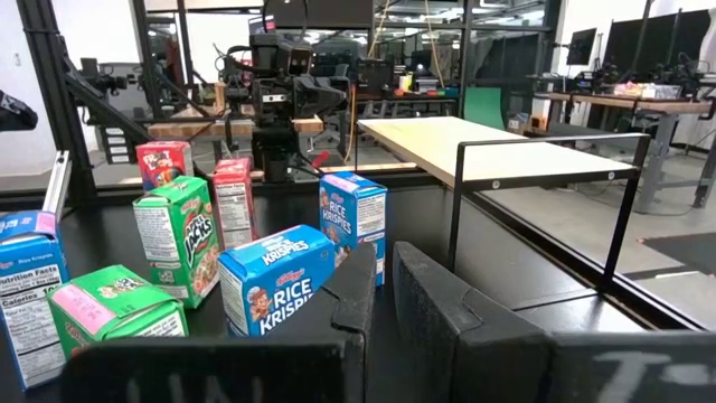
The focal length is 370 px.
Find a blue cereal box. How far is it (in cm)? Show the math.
Pixel: (276, 269)
Edges: (224, 300), (332, 262)
Apparent size = sqrt((332 - 224)**2 + (300 - 262)**2) = 114 px
Actual size ~ 7.9 cm
Distance from the camera = focal length * actual size / apparent size = 370 * 7.9 / 114 = 25.6 cm
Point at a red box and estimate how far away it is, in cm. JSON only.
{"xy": [232, 188], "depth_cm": 44.4}
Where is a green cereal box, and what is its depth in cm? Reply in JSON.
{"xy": [172, 211], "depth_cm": 33.1}
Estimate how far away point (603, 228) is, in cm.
215.5
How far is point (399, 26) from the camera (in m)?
3.876
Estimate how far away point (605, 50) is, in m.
3.412
